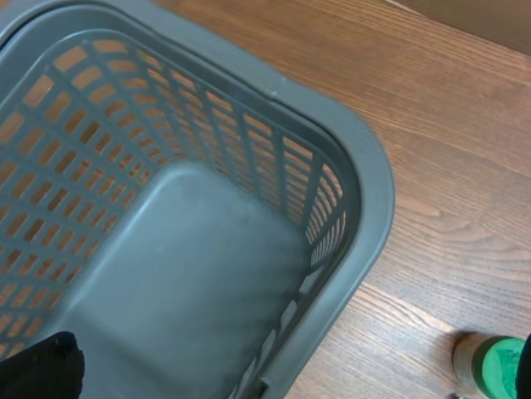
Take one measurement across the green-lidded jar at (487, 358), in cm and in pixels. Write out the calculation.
Physical size ~ 5.7 cm
Edges: (484, 395), (490, 336)
Apparent size = sqrt((490 - 484)**2 + (395 - 336)**2) = 59 px
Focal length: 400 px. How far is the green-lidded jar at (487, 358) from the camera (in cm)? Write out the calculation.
Distance = focal length * physical size / apparent size = 400 * 5.7 / 59 = 38.6 cm
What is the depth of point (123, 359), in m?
0.465
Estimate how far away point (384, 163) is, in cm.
22.7
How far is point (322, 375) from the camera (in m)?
0.466
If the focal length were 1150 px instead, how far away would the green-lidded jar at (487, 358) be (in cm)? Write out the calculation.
Distance = focal length * physical size / apparent size = 1150 * 5.7 / 59 = 111.1 cm
